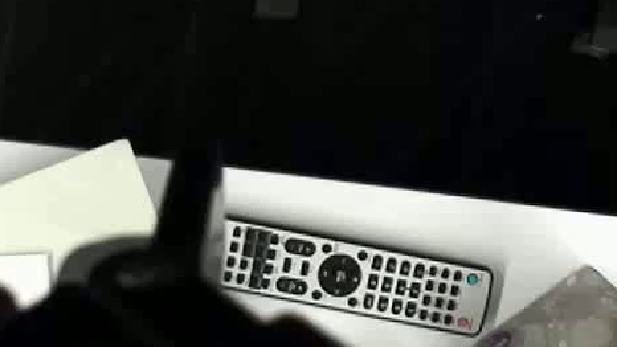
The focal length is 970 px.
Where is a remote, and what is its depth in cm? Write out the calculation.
Position in the image: (376, 281)
Edge pixels: (347, 311), (361, 242)
Span in pixels = √((361 − 347)² + (311 − 242)²) = 70 px
Physical span ≈ 4.9 cm
Depth = focal length × physical span / span in pixels = 970 × 4.9 / 70 = 67.9 cm
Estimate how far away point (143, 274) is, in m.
0.115
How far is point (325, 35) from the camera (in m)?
1.444
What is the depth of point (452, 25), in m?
1.448
